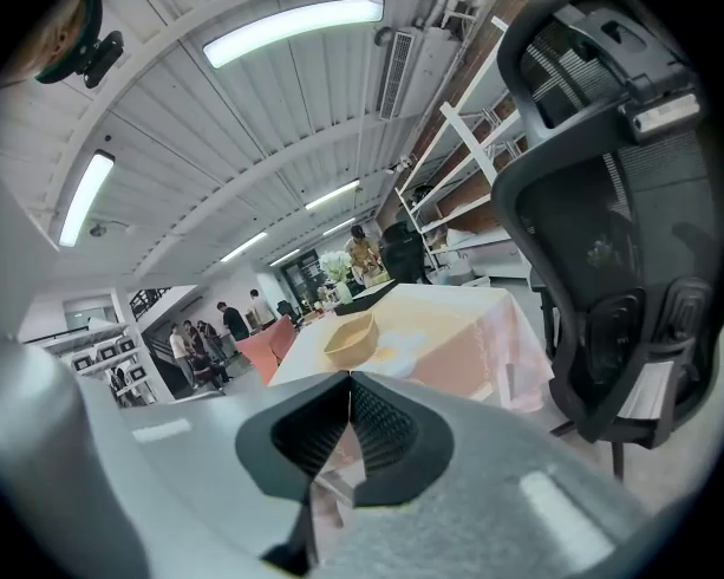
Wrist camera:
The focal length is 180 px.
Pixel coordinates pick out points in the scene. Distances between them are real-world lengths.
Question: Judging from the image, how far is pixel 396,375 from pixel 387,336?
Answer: Roughly 0.5 ft.

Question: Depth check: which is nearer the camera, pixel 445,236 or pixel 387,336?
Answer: Pixel 387,336.

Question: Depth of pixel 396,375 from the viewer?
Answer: That's 0.9 ft.

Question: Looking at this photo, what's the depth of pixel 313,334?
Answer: Close to 2.5 ft.

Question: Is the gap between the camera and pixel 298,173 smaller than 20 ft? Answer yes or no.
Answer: Yes

